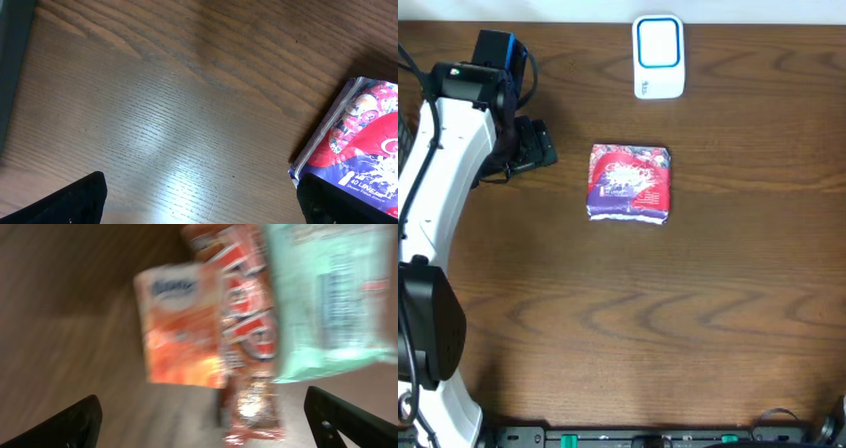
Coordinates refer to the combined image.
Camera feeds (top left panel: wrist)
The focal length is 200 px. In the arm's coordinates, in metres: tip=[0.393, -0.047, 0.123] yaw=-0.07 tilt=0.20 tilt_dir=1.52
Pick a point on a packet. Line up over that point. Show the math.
Packet: pixel (367, 137)
Where the gripper would land: (199, 112)
Error right in the image ≈ 0.143 m
Error up in the image ≈ -0.005 m
Image right, in the arm's axes = (cos(yaw), sin(yaw)) = (cos(-0.07), sin(-0.07)) = (0.998, -0.070)
Image up, in the arm's axes = (-sin(yaw), cos(yaw)) = (0.070, 0.998)
Move = error right × image right + error up × image up = 0.143 × (0.998, -0.070) + (-0.005) × (0.070, 0.998) = (0.142, -0.015) m
Goal = tip + move = (0.393, -0.047) + (0.142, -0.015) = (0.535, -0.062) m
Distance to move = √(0.142² + (-0.015)²) = 0.143 m
Lined up before the move (within 0.02 m)? 0.143 ≥ 0.02, so no
